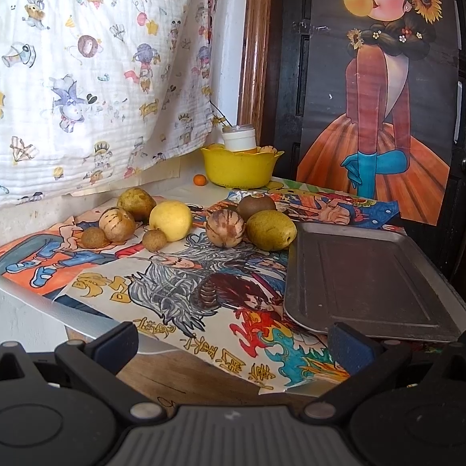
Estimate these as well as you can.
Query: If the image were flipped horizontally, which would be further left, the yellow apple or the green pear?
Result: The green pear.
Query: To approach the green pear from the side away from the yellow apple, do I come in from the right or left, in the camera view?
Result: Right.
